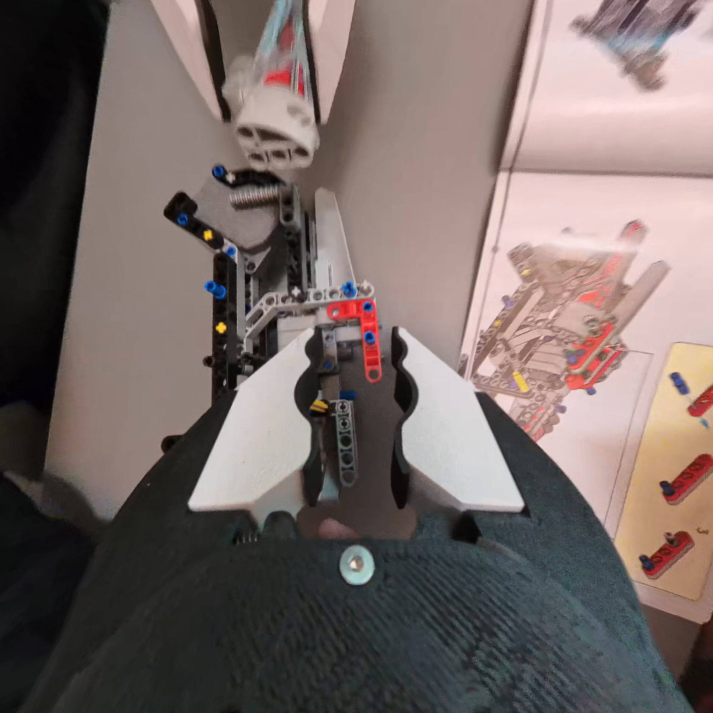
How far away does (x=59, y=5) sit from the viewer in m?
0.207

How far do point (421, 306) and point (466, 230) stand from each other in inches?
1.79

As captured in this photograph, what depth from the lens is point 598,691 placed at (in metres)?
0.038

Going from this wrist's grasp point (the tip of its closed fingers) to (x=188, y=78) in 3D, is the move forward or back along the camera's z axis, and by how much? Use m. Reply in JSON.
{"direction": "forward", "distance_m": 0.049}

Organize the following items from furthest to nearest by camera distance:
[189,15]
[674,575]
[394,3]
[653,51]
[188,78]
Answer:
1. [188,78]
2. [394,3]
3. [674,575]
4. [653,51]
5. [189,15]

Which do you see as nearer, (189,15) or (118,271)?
(189,15)

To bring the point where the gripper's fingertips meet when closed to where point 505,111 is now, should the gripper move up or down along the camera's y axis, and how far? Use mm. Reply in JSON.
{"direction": "up", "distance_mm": 109}

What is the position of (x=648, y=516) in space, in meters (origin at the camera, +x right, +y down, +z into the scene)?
(0.136, 0.075, 0.140)

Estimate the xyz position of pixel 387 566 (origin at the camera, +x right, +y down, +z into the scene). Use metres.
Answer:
(0.005, 0.035, 0.049)

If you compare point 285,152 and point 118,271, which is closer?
point 285,152

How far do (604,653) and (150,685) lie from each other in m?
0.060

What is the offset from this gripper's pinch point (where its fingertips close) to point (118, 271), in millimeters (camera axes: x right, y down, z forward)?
(-180, -50, 73)

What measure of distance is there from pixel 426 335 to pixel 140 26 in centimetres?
29.7

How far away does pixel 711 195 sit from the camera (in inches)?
4.88

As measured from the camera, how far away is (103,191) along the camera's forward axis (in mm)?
227

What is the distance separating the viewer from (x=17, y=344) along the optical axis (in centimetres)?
22.6

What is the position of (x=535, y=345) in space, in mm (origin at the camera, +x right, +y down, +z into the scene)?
(89, -6, 149)

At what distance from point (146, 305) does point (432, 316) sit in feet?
0.670

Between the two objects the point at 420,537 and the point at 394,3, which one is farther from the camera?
the point at 394,3

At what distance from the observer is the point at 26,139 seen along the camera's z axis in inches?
8.28

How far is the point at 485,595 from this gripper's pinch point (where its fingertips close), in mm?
120

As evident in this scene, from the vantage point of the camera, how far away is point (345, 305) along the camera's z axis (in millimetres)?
143

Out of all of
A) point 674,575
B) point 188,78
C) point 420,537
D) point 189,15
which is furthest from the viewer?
point 188,78

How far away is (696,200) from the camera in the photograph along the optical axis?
0.124 meters

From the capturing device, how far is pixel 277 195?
5.31 inches

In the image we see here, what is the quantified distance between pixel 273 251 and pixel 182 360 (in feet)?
0.381

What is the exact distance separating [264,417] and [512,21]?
0.220 m
